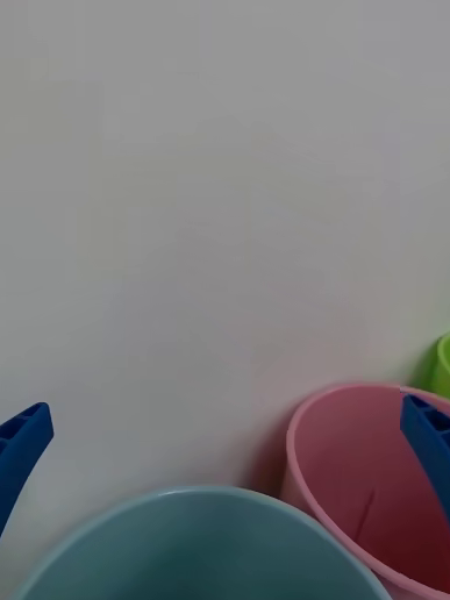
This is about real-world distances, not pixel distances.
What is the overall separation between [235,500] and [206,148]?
17.7cm

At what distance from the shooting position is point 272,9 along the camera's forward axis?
18.5 cm

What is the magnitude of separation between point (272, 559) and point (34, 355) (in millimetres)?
162

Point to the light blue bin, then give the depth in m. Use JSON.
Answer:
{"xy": [187, 571], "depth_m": 0.252}

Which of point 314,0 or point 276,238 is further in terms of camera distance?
point 276,238

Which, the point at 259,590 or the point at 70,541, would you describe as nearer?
the point at 70,541

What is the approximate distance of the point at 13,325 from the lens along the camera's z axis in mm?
178

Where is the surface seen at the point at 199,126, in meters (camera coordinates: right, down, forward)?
(-0.011, -0.072, 0.187)

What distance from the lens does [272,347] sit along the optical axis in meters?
0.27

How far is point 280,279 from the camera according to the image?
251mm

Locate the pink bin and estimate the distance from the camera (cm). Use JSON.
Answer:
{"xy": [348, 478], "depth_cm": 35.1}

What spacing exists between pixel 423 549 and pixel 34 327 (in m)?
0.32

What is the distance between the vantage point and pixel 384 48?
0.745 feet

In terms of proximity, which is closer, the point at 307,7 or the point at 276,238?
the point at 307,7

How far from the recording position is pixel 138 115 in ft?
0.56

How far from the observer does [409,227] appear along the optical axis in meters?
0.30

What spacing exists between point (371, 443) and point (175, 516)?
6.75 inches

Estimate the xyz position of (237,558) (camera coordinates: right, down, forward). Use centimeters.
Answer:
(0.7, 13.9, 24.9)

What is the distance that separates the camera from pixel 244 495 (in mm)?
242
